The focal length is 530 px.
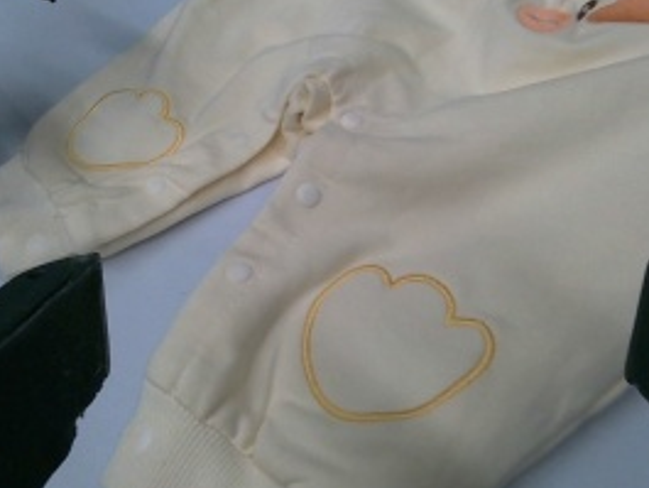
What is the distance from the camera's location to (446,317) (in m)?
0.181

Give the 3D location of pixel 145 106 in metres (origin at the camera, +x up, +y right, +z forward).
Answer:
(0.078, -0.102, 0.299)

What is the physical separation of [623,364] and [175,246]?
17.8 centimetres

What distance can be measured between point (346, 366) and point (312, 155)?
0.276 ft

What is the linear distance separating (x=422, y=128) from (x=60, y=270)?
16.4 centimetres

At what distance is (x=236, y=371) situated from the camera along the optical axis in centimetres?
18.3

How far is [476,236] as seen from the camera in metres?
0.195

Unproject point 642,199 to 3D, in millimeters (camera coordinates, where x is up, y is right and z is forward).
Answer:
(16, 113, 191)

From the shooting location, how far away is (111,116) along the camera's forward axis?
301 mm

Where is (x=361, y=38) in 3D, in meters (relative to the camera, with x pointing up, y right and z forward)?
(0.104, 0.019, 0.267)

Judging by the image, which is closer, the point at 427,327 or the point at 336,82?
the point at 427,327

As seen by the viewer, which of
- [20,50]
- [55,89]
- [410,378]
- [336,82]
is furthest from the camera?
[20,50]

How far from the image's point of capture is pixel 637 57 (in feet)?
0.721

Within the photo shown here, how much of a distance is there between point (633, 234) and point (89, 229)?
0.231 meters

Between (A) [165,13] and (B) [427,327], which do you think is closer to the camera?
(B) [427,327]

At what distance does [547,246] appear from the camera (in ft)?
0.619

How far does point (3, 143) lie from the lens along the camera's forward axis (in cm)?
30.9

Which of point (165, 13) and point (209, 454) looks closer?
point (209, 454)

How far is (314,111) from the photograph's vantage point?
246mm

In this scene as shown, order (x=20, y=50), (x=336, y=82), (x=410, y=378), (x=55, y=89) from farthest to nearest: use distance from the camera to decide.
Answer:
(x=20, y=50) → (x=55, y=89) → (x=336, y=82) → (x=410, y=378)

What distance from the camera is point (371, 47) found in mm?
259

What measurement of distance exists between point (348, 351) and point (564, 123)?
0.123m

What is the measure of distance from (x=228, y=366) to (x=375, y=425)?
5.3 centimetres
